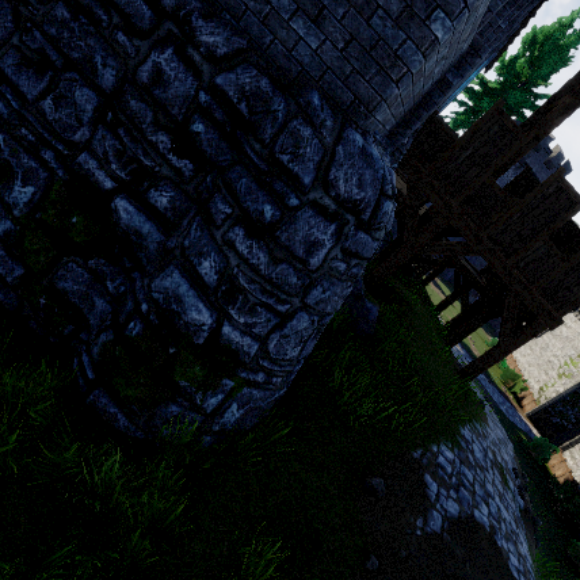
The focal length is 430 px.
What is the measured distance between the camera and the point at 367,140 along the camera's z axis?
522cm

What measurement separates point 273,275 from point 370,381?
4243 millimetres

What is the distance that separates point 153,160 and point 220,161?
0.84 meters

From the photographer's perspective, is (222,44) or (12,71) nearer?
(222,44)

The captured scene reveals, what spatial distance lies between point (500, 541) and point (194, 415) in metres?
6.35

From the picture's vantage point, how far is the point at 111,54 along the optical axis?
5.13 meters

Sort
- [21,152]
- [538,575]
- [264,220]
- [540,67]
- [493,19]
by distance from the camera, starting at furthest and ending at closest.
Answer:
1. [540,67]
2. [493,19]
3. [538,575]
4. [21,152]
5. [264,220]

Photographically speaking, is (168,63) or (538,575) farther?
(538,575)

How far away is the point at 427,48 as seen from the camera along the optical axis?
15.1 feet

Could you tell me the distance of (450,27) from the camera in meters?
4.54

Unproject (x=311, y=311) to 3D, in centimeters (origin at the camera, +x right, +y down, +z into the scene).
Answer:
(26, 28, 528)

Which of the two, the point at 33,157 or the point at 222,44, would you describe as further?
the point at 33,157

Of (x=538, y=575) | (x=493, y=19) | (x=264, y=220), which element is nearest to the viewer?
(x=264, y=220)

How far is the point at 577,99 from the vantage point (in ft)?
32.0

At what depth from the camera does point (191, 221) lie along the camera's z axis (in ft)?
16.9

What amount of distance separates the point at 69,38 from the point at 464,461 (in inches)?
362

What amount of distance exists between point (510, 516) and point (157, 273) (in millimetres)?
8517

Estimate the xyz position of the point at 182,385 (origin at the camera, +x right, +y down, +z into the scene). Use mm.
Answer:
(-1263, 1137, 5067)

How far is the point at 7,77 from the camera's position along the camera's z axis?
545 cm

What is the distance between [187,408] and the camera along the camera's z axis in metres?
5.16

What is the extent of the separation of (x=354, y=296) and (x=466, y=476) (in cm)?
414

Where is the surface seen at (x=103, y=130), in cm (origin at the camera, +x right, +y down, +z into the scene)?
(-218, -184, 527)

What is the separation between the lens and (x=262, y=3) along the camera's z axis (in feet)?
16.0
